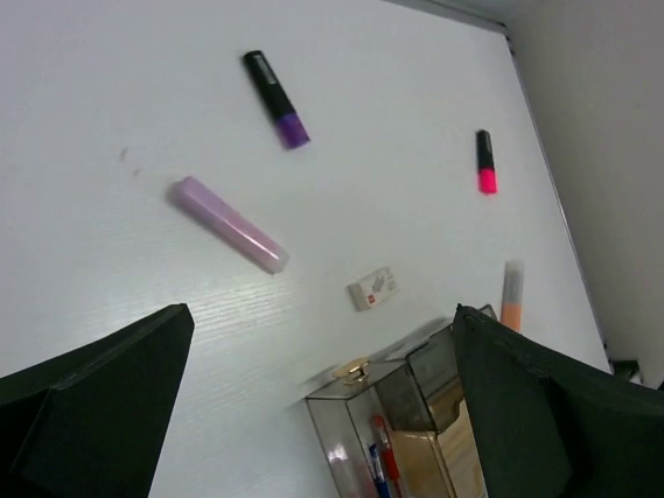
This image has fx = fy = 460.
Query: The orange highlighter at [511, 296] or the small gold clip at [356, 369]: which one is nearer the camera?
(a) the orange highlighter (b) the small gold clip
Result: (b)
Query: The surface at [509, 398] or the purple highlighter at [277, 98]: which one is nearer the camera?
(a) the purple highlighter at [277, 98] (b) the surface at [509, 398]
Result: (b)
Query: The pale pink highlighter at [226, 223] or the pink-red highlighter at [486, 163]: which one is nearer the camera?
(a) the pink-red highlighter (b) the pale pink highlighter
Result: (b)
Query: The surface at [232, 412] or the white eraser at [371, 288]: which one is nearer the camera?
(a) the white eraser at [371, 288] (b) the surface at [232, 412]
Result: (b)
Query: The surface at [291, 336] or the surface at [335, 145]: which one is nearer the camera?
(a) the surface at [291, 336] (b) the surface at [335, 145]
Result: (a)
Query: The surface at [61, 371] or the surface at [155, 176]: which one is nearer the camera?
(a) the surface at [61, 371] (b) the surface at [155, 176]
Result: (a)
